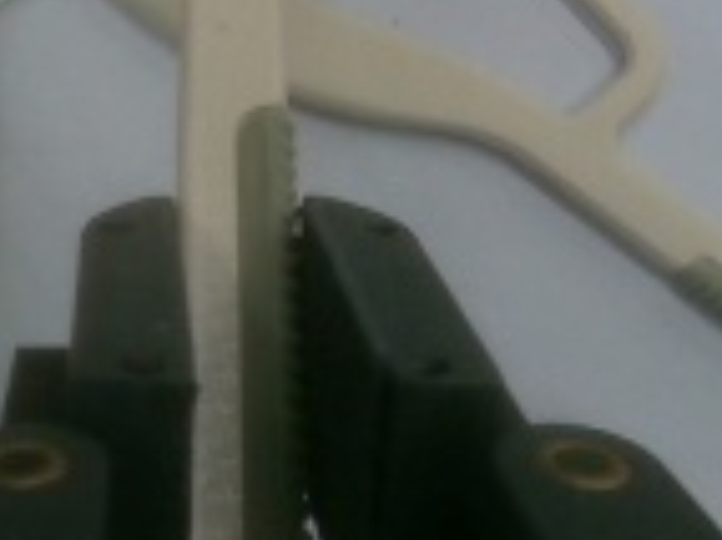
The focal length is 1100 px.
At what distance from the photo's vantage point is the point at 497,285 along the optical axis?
176mm

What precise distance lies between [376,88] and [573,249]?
0.131ft

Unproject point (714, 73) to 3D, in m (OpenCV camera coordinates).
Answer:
(0.058, -0.033, 0.199)

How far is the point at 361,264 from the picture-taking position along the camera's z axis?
9.1 centimetres

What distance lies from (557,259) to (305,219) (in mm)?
88

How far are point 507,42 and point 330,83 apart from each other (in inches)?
1.32

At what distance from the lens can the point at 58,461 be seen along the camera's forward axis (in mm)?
68

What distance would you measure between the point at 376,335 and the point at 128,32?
10.1 cm

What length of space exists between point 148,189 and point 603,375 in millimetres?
74

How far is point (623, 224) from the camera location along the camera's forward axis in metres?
0.183

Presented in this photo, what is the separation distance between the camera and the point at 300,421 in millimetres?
92

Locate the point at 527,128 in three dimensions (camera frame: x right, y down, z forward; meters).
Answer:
(0.025, -0.022, 0.180)

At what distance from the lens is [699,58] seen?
198 mm

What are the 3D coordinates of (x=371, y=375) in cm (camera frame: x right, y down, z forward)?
(0.0, 0.7, 7.8)

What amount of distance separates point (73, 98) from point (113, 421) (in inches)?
3.85

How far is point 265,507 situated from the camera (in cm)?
8.9

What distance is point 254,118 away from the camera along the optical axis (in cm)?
10.4

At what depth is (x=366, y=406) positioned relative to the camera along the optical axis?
79mm
